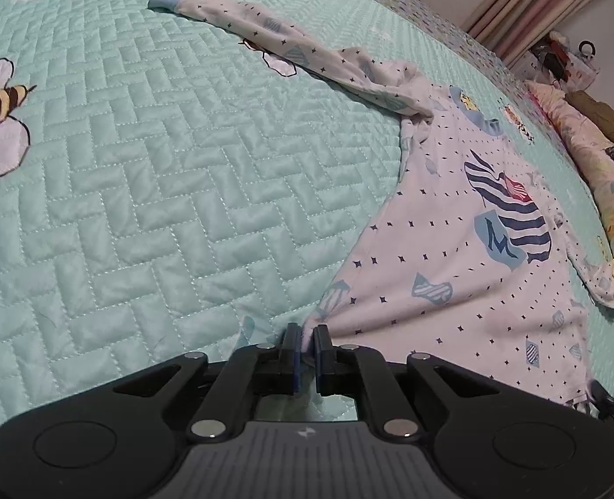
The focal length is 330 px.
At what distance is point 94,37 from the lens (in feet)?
0.642

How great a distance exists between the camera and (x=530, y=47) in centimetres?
157.6

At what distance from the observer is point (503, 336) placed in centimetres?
22.5

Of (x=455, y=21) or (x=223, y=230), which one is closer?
(x=223, y=230)

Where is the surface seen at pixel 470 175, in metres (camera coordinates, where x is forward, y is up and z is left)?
(0.314, 0.080, -0.175)

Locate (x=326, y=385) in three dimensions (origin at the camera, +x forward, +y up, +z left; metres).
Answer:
(0.097, -0.043, -0.006)

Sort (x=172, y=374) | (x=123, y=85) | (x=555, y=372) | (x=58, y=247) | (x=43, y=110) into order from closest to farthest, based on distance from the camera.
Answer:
(x=172, y=374) < (x=58, y=247) < (x=43, y=110) < (x=123, y=85) < (x=555, y=372)

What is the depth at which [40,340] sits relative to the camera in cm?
10.3

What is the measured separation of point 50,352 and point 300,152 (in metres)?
0.195

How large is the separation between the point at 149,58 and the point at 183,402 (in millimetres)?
253

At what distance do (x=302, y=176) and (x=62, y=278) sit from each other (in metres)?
0.156

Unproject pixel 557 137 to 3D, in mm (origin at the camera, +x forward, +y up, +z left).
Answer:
(991, 465, -1022)

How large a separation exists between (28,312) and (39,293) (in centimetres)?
1.1

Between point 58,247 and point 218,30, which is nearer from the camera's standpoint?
point 58,247

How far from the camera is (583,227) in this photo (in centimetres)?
54.4

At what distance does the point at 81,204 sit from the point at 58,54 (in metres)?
0.165

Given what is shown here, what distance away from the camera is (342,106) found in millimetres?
278

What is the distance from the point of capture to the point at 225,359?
14.0cm

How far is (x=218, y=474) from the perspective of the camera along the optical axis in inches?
1.79

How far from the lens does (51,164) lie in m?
0.138

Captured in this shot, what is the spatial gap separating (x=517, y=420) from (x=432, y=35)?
0.961 meters

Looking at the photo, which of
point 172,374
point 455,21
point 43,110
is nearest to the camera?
point 172,374

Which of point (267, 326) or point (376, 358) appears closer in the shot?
point (376, 358)
